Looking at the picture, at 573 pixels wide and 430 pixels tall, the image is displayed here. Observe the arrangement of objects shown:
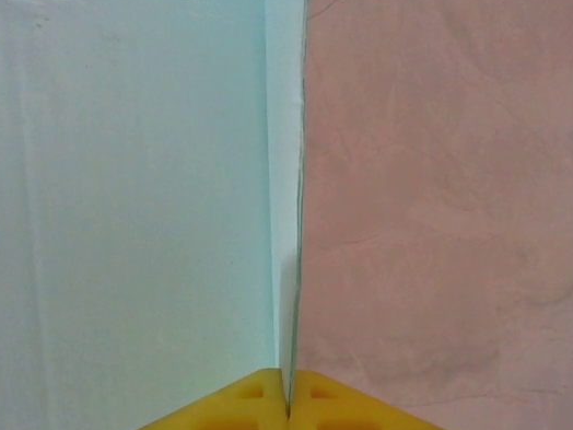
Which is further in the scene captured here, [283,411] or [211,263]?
[211,263]

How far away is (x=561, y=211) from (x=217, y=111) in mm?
222

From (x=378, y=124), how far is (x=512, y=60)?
0.10m

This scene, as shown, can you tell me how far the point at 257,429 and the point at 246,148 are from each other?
0.282 ft

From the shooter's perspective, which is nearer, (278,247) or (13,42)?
(13,42)

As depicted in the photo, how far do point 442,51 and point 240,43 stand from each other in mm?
100

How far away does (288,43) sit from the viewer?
14.1 cm

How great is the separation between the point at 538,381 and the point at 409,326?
12.2 centimetres

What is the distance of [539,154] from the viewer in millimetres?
236

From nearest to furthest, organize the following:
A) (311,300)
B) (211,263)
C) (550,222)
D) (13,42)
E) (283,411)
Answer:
(283,411) → (13,42) → (211,263) → (311,300) → (550,222)

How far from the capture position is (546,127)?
0.24m

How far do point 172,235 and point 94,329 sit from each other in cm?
3.2

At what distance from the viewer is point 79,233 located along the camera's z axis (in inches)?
4.27

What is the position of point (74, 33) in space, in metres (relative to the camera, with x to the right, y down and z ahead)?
(-0.053, -0.045, 0.107)

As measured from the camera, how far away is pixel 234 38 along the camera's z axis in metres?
0.13

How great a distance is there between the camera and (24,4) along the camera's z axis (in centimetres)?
10.1

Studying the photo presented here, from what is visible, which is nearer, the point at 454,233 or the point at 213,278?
the point at 213,278

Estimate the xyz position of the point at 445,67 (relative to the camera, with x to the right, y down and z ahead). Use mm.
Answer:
(69, -64, 189)

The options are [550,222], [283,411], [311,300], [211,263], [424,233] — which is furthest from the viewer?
[550,222]

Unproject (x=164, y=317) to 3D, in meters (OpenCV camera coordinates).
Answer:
(-0.034, 0.029, 0.119)

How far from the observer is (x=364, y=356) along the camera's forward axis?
166mm

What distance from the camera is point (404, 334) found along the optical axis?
0.583 feet

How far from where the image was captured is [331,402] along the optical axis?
0.242 ft
